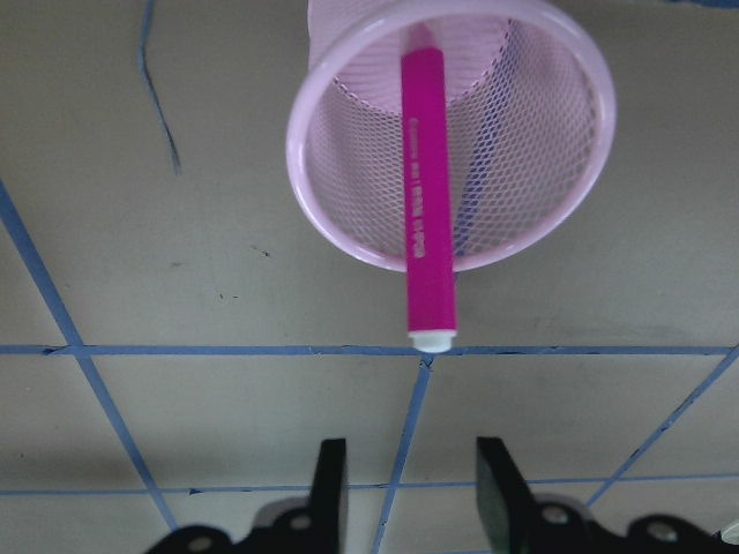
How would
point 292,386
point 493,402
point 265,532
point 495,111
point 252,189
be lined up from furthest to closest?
point 493,402 → point 292,386 → point 252,189 → point 495,111 → point 265,532

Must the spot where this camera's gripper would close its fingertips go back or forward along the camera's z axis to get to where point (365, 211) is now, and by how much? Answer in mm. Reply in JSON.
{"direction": "forward", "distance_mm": 28}

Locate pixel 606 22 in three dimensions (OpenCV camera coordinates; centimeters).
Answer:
(9.8, -10.6, 22.3)

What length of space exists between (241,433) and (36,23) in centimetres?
34.3

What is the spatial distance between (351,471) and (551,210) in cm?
42.4

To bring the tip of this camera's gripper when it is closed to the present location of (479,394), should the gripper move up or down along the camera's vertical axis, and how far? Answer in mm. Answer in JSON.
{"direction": "down", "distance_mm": 37}

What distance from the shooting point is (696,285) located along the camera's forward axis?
1.151 feet

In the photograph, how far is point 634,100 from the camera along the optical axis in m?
0.250

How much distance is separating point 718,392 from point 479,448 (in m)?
0.409

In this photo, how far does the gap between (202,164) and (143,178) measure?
3.1 cm

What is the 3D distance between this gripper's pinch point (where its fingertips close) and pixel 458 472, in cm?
41.6

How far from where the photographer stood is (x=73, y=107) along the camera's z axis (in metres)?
0.237

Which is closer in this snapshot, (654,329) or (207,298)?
(207,298)

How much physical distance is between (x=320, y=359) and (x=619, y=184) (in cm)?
22.5

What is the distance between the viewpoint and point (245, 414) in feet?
1.437

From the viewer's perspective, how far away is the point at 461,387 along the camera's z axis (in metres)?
0.426

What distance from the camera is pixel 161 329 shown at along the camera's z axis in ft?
1.157

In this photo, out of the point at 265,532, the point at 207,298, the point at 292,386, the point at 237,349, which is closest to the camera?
the point at 265,532

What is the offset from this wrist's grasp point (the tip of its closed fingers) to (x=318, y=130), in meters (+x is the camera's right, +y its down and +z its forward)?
(-0.029, -0.103, 0.008)

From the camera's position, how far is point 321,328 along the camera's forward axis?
0.361 meters

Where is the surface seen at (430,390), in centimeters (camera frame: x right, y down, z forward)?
(4.6, 9.0, 42.7)

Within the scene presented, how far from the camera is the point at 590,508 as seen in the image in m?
0.644

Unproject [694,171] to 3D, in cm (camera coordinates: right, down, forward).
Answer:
(17.0, -5.6, 28.2)

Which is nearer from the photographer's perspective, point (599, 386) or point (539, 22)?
point (539, 22)

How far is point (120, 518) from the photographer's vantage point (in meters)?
0.586

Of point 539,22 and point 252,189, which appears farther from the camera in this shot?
point 252,189

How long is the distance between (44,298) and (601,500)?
0.610m
